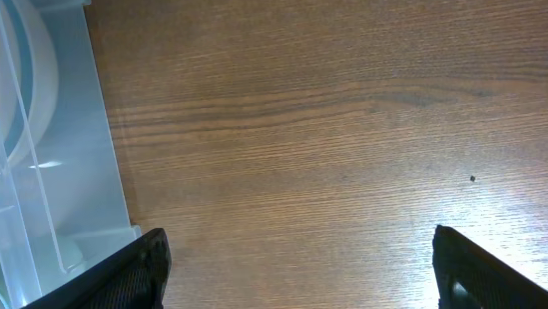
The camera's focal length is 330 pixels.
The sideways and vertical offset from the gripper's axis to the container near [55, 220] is 229 mm to the left and 136 mm down.
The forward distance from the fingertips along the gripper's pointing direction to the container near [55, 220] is 169 mm.
